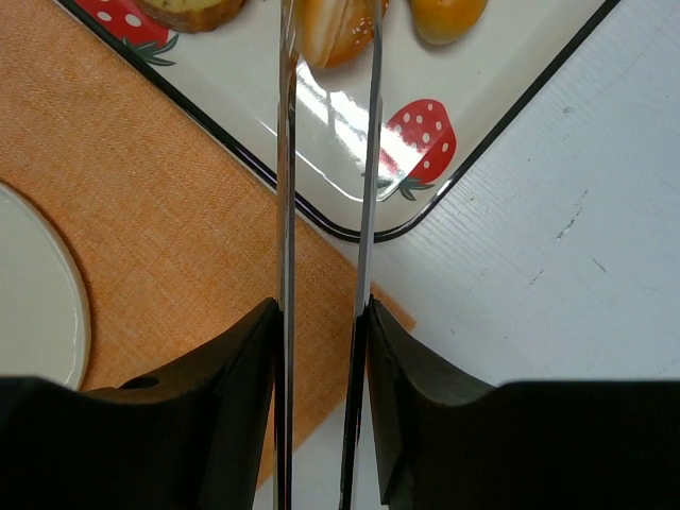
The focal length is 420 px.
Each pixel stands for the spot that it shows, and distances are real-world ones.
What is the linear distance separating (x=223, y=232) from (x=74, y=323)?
12.0 cm

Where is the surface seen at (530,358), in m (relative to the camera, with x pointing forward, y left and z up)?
(0.268, -0.123, -0.063)

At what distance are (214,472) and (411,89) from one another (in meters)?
0.23

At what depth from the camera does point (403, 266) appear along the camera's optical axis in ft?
0.86

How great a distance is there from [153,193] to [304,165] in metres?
0.10

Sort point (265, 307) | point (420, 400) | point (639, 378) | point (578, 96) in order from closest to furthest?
point (420, 400) < point (265, 307) < point (578, 96) < point (639, 378)

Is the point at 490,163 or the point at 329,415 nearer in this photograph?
the point at 490,163

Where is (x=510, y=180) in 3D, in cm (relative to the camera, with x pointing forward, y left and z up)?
(25.2, -10.3, 4.9)

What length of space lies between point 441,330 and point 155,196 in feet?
0.65

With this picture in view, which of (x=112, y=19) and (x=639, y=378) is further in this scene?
(x=639, y=378)

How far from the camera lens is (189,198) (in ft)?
0.83

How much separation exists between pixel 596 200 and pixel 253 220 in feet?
0.68

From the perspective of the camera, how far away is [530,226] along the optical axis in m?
0.26

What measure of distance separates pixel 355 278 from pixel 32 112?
0.736 feet

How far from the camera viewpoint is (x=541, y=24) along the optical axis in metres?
0.23

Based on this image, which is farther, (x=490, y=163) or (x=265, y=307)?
(x=490, y=163)

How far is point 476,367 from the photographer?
0.884ft

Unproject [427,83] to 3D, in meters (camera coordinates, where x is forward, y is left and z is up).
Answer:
(0.243, -0.051, 0.105)

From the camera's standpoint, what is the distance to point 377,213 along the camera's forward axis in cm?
25.3

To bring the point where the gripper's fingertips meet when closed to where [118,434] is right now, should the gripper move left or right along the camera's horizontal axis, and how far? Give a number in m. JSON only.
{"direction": "left", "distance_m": 0.019}

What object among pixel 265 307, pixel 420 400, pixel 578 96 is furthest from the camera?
pixel 578 96

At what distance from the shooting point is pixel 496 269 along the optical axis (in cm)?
26.1

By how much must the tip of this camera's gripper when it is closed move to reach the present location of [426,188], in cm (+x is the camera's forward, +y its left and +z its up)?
(9.7, -5.7, 6.0)

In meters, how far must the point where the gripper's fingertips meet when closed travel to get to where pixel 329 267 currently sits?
0.10

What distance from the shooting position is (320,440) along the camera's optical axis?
283mm

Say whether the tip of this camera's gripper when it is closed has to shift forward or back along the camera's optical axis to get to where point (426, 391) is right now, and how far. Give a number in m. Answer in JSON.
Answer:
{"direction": "back", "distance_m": 0.081}

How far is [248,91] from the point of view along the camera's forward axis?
0.825ft
